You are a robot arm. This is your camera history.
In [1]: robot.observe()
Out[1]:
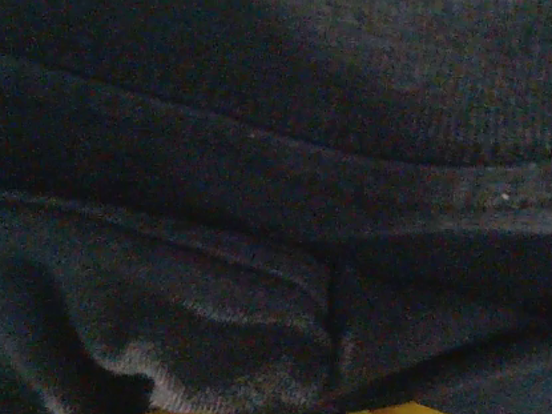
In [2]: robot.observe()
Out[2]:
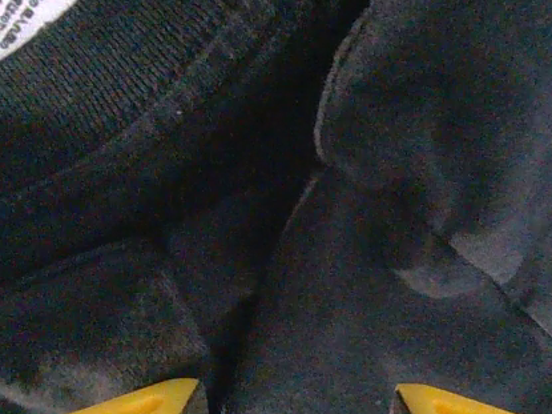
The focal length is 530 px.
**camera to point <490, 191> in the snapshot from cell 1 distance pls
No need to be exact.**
around 80mm

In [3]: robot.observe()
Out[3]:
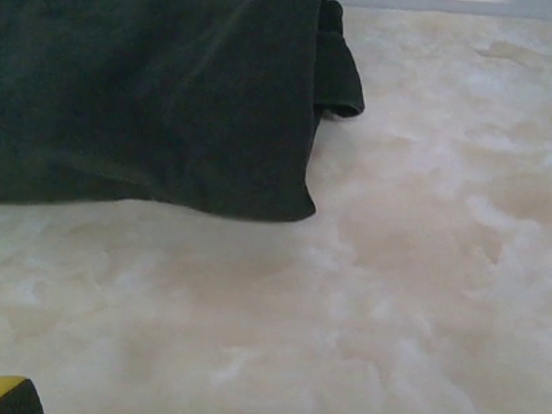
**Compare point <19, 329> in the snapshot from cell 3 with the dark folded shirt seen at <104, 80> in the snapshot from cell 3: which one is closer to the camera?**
point <19, 329> in the snapshot from cell 3

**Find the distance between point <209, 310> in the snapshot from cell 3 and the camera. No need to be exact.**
around 202mm

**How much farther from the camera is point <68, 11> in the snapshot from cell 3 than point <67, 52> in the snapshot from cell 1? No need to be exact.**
235mm

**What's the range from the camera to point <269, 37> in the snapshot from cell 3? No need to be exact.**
around 260mm

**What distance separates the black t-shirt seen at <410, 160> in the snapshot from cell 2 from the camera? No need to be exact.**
around 112mm

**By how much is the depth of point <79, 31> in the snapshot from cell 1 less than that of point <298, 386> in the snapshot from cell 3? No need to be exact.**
98mm

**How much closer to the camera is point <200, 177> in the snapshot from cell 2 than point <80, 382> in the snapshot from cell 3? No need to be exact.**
75mm

